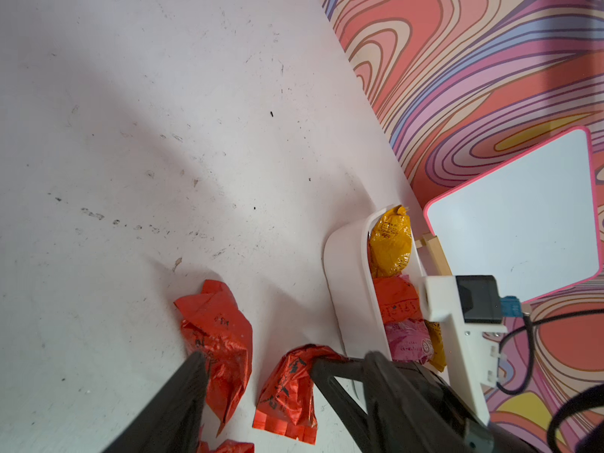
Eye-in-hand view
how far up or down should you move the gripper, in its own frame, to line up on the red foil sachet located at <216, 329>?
0.039 m down
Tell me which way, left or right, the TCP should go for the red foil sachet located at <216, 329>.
Left
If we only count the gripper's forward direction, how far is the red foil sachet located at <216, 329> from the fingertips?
About 0.051 m
